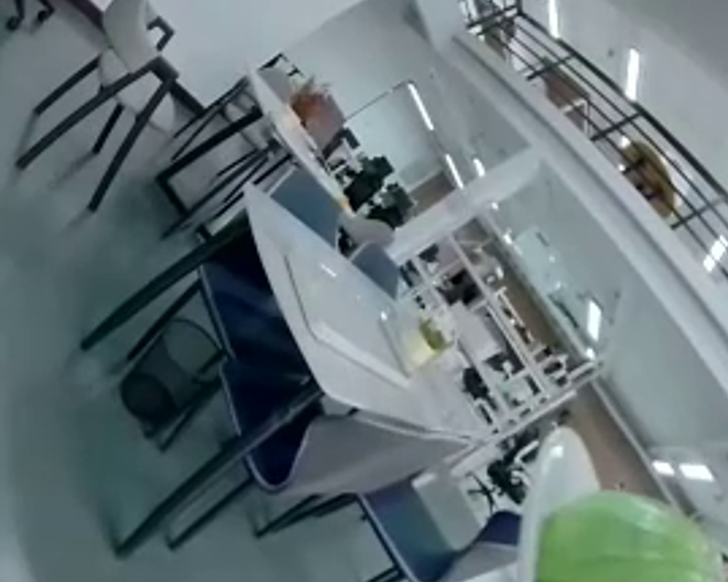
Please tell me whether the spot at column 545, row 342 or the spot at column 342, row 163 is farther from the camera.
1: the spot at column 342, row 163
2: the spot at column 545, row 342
1
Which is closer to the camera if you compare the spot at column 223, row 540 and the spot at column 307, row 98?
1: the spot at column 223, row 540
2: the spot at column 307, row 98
1
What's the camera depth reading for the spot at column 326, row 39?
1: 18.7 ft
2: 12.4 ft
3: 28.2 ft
1
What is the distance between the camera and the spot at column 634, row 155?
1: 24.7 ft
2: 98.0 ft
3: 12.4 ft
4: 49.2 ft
3
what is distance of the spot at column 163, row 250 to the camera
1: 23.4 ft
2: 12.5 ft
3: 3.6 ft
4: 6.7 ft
4
